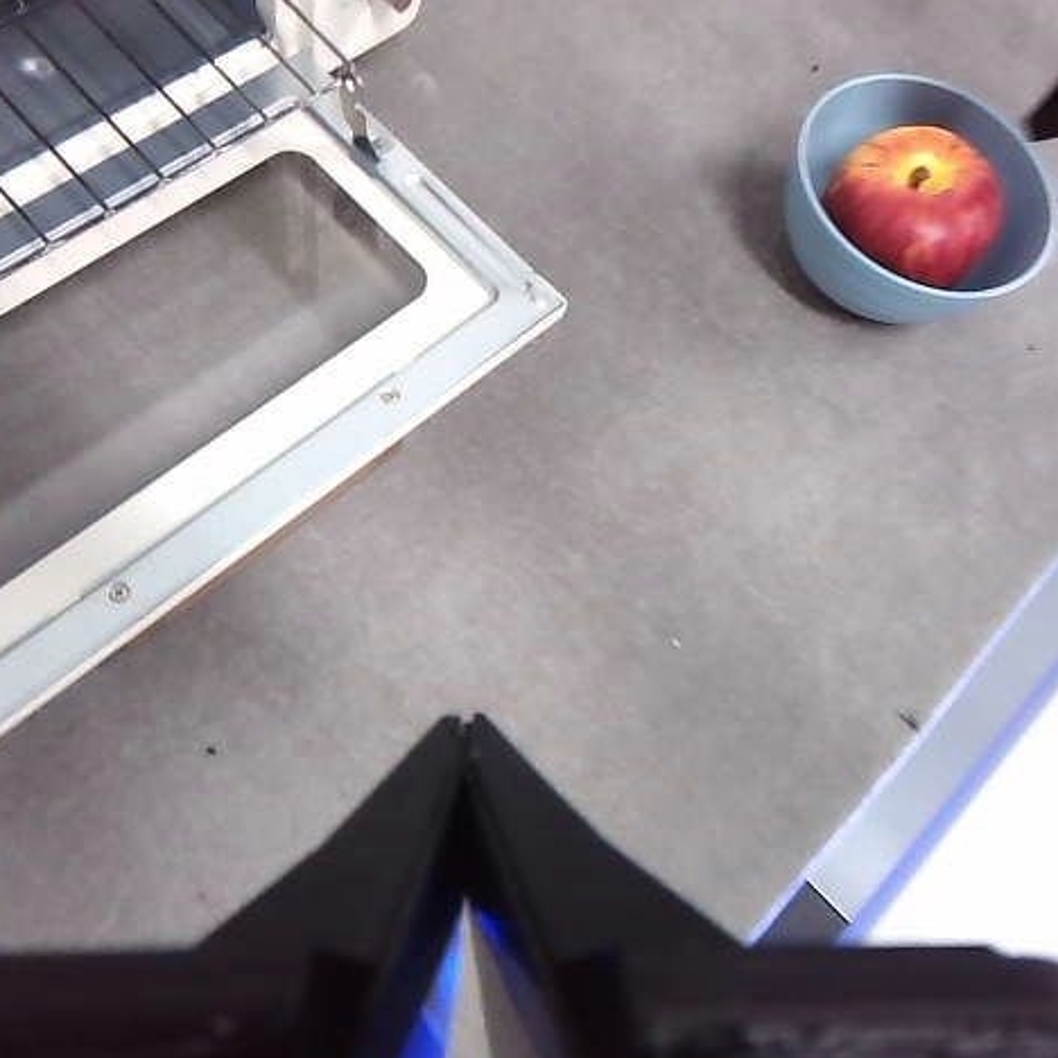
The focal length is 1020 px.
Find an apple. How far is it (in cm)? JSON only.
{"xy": [914, 195], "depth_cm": 43.3}
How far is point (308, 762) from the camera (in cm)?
37.4
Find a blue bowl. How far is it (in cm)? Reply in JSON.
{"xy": [860, 109], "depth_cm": 46.9}
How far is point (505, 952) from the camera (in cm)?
9.3
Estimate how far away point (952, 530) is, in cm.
45.1
